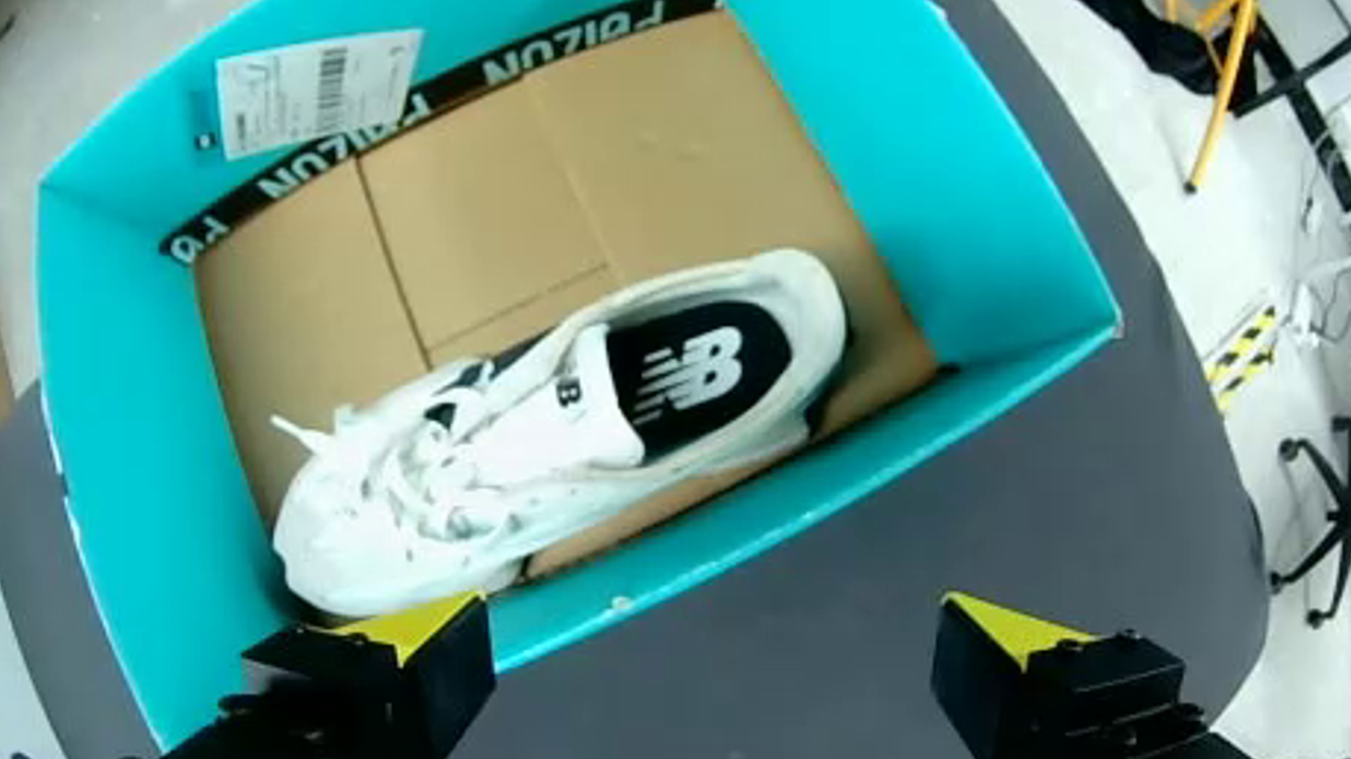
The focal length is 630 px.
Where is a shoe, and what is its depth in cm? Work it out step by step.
Position in the image: (472, 469)
Endpoints: (529, 346), (594, 523)
Span in the image = √((594 − 529)² + (523 − 346)²) = 189 px
True span ≈ 7.3 cm
Distance from the camera = focal length × true span ÷ span in the image = 630 × 7.3 ÷ 189 = 24.3 cm
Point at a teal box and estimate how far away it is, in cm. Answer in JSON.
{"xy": [958, 204], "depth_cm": 25.5}
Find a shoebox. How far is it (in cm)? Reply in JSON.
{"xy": [696, 75], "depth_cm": 34.9}
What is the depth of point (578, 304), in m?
0.327
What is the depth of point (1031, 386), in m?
0.187
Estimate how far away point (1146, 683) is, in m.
0.064
